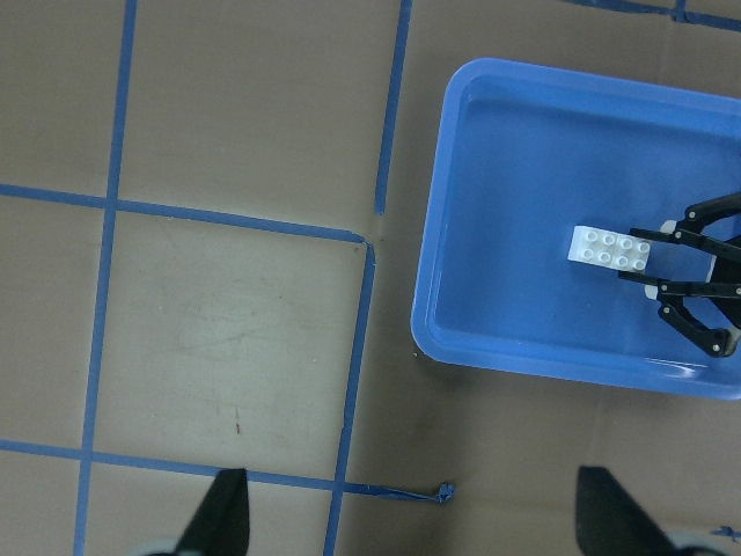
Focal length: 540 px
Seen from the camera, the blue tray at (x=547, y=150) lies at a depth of 49.5 cm.
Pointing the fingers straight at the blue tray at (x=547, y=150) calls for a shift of 14.8 cm to the right and 14.1 cm up.
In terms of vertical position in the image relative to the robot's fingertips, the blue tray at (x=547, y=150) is further up.
